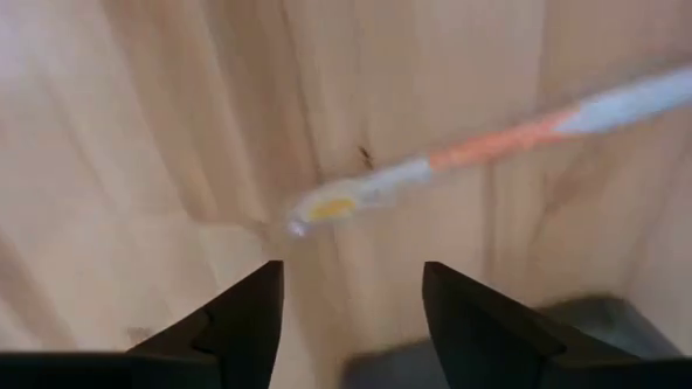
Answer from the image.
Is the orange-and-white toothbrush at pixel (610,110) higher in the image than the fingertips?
Yes.
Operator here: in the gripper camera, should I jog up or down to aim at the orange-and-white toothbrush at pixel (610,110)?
Up.
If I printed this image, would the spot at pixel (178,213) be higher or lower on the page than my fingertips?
Higher.
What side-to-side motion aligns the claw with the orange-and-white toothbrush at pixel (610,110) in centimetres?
10.6 centimeters to the right.
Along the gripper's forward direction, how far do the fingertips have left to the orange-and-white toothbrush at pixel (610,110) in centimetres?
Roughly 5.9 centimeters.
